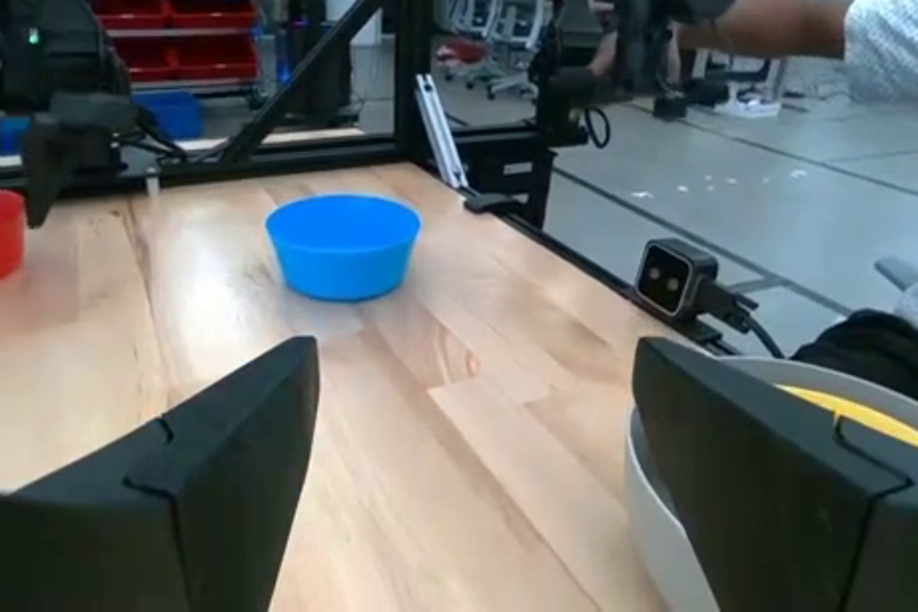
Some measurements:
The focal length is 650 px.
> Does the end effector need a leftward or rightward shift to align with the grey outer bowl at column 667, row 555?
Right
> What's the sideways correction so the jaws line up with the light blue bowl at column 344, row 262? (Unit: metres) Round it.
0.07m to the left
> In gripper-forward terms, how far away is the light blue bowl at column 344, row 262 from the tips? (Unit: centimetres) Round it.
34cm
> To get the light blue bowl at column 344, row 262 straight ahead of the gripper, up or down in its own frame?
Down
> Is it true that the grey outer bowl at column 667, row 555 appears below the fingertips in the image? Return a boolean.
True
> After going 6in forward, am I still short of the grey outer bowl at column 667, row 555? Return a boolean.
False
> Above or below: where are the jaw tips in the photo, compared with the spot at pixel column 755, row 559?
Above
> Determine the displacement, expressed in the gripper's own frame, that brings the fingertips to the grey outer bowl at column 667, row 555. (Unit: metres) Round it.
0.08m to the right, 0.13m down, 0.09m forward
